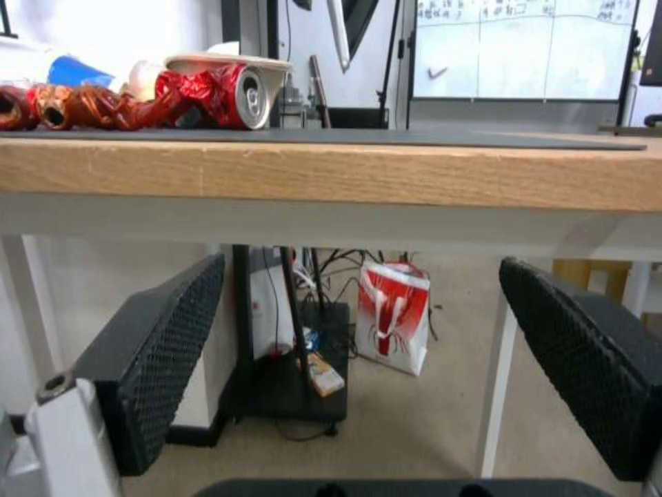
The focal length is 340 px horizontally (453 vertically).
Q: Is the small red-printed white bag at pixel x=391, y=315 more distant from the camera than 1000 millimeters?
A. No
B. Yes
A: B
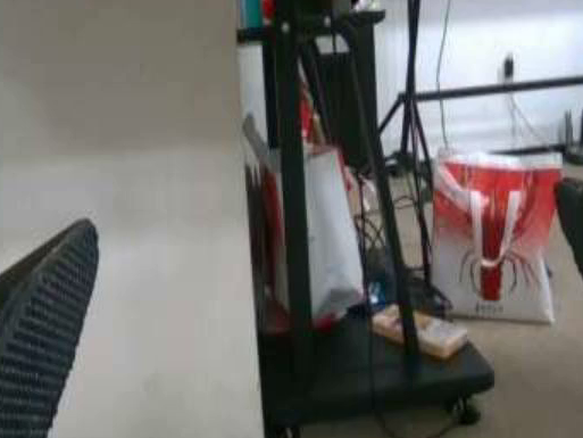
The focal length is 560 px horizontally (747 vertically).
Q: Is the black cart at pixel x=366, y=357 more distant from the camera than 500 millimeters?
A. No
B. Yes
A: B
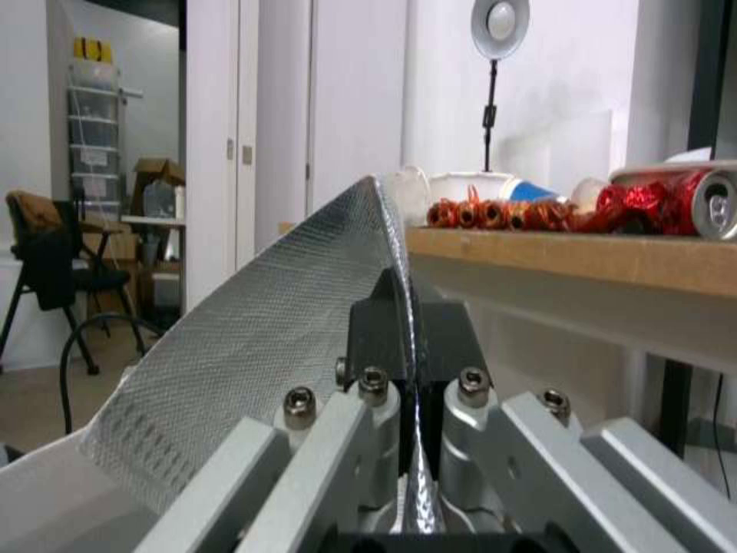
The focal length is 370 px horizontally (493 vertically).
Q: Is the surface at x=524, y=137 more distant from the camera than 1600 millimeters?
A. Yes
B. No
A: B
